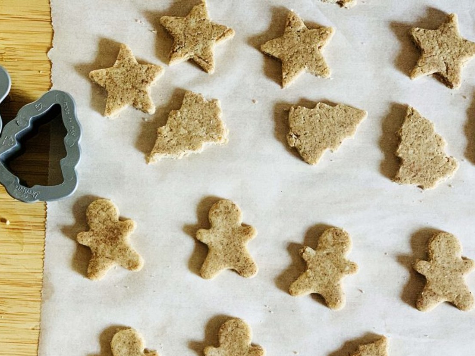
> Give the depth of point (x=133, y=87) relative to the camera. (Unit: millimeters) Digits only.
414
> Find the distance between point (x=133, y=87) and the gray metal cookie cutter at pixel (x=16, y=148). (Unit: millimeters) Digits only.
69
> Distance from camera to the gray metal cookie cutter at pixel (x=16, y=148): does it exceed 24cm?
yes
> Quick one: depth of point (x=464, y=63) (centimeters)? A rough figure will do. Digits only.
41
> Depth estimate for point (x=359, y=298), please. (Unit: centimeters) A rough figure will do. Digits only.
41
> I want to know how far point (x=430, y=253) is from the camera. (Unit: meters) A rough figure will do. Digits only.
0.40
